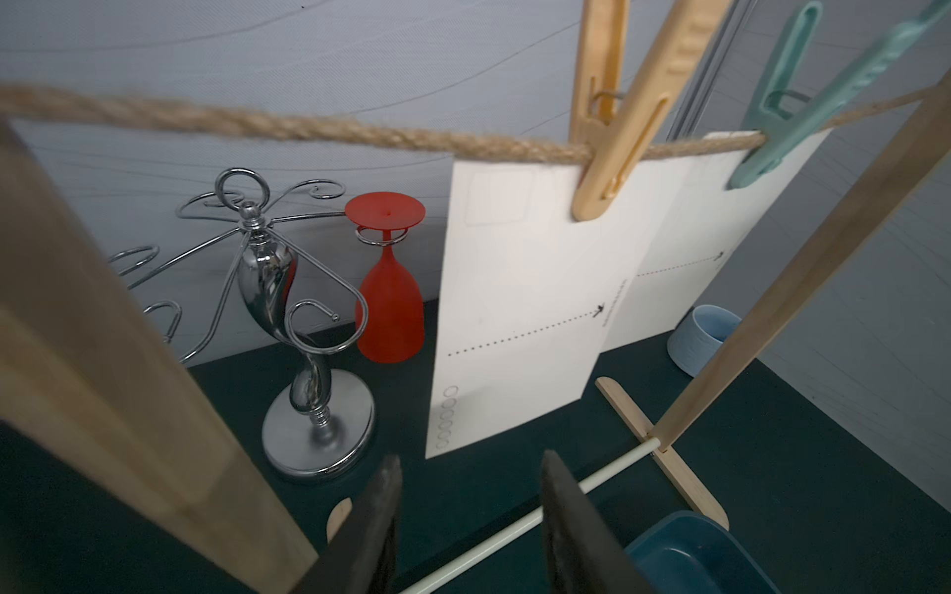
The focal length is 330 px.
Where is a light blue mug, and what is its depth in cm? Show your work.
Pixel: (685, 353)
Opposite edges: (676, 363), (722, 307)
Size in pixels = sqrt((722 - 676)^2 + (363 - 307)^2) = 72 px
Physical size: about 12.5 cm
Depth = focal length * physical size / size in pixels = 330 * 12.5 / 72 = 57.3 cm
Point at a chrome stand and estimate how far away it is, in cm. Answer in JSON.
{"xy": [315, 440], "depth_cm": 42.9}
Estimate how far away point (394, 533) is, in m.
0.088
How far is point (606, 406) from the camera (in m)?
0.521
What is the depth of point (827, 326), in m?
0.562
